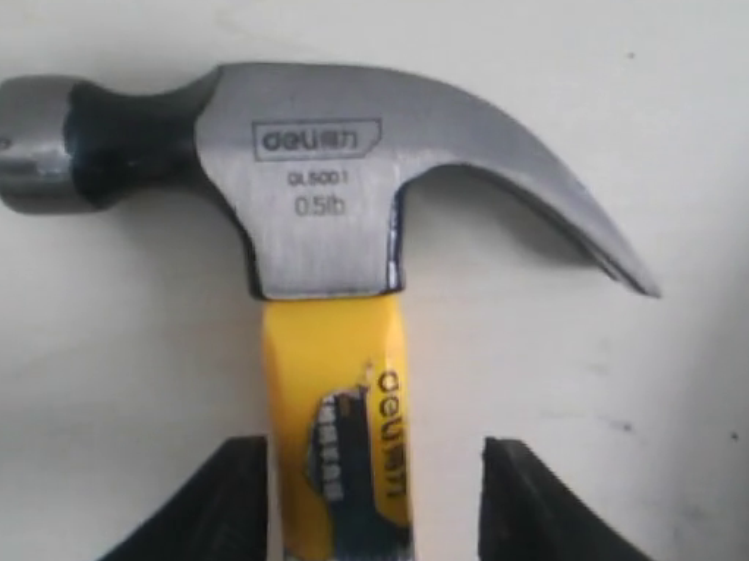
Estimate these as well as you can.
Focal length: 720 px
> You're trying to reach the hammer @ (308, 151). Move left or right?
left
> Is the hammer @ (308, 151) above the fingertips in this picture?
yes
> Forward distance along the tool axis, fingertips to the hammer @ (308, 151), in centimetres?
0.6
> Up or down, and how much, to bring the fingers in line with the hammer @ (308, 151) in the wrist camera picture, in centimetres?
5.5 up
